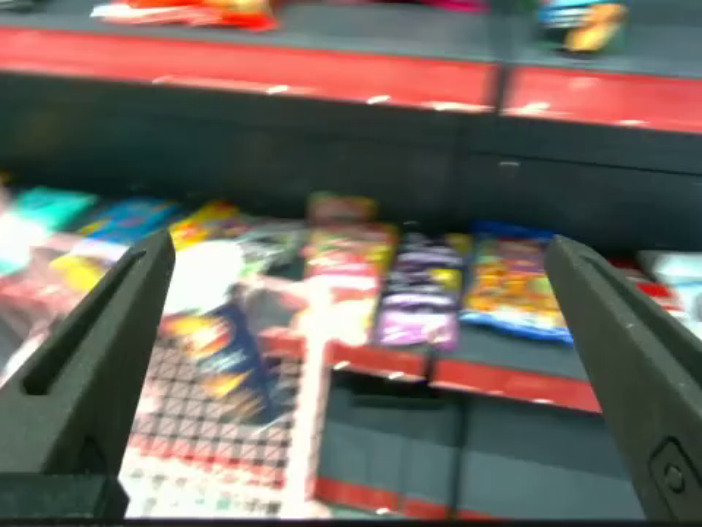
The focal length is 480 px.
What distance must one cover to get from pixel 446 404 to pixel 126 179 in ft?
2.754

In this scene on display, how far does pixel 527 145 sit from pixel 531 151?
14 mm

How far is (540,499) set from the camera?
94.3 cm

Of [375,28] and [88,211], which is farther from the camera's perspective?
[88,211]

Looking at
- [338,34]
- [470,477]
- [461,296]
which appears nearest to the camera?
[338,34]

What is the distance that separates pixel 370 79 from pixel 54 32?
34.3 cm

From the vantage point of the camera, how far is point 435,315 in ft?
2.376

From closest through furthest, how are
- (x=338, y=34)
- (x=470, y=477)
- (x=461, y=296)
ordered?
(x=338, y=34), (x=461, y=296), (x=470, y=477)

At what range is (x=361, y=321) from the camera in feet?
2.363

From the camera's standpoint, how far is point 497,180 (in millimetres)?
818

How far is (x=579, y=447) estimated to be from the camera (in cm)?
101.7

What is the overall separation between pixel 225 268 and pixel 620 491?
3.203 ft

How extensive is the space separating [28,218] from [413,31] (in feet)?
2.570

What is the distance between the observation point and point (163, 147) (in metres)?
0.887

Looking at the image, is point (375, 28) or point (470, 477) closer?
point (375, 28)

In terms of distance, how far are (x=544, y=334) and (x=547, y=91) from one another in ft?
1.286

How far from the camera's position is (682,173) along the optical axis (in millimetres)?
758

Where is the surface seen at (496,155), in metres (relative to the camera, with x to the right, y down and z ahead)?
(0.238, -0.174, 0.788)

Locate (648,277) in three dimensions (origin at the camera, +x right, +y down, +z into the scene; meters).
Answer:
(0.481, 0.023, 0.784)

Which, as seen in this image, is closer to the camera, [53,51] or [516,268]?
[53,51]

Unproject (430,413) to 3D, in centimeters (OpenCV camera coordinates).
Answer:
(17.7, 33.4, 104.8)

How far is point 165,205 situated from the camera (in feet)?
3.014

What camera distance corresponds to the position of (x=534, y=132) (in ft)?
2.440
